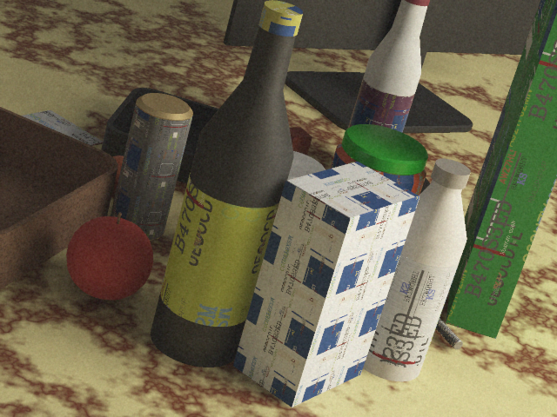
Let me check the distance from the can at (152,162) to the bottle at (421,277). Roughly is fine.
277 millimetres

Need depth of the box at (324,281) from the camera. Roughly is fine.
1041 millimetres

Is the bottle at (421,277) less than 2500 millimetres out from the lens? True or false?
True

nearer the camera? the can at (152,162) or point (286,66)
Point (286,66)

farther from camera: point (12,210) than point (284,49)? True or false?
True

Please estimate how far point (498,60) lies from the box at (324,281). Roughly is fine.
1136 millimetres

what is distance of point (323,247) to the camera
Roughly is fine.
1035 millimetres

